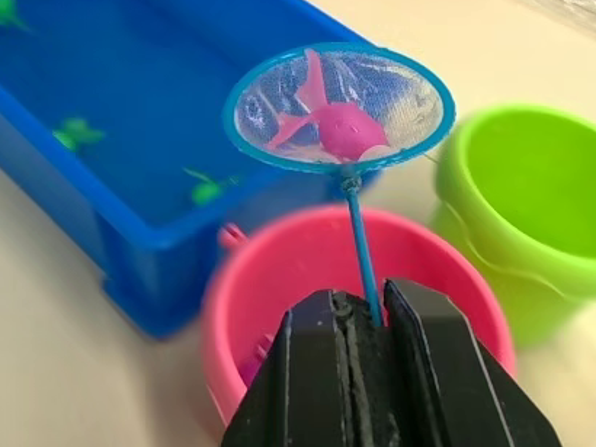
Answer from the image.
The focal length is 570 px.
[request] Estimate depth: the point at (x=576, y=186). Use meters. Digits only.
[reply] 0.304
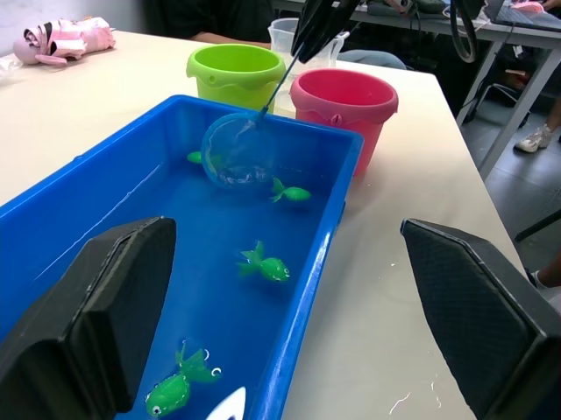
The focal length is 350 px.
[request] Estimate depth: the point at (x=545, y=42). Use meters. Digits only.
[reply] 1.054
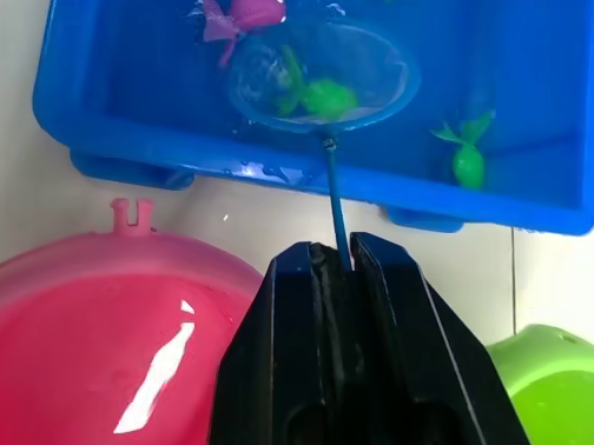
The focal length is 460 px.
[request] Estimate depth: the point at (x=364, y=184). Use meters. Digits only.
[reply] 0.157
